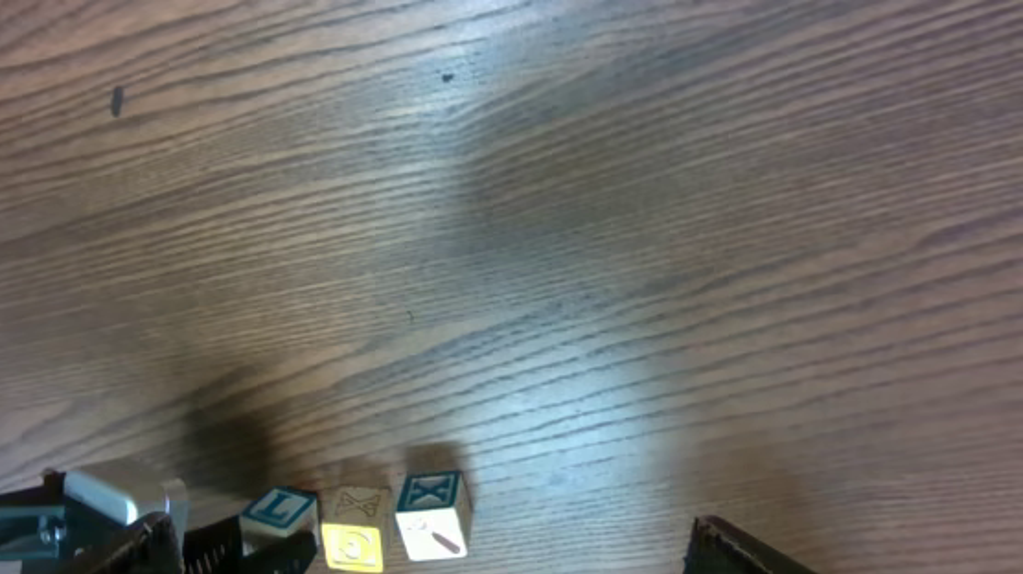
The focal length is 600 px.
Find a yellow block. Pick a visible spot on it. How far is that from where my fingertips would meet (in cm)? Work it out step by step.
Where the fingertips would meet: at (427, 547), depth ≈ 9.5 cm
Yellow block: at (354, 552), depth ≈ 30.0 cm
Forward = object depth − fingertip depth = 30.0 − 9.5 = 20.5 cm
Right of the fingertips ≈ -3.8 cm
Down from the fingertips ≈ 7.8 cm
Distance = √(forward² + right² + down²) = √(20.5² + (-3.8)² + 7.8²) = 22.3 cm
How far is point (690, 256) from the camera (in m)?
0.244
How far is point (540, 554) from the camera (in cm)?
32.0
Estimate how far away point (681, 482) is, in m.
0.287
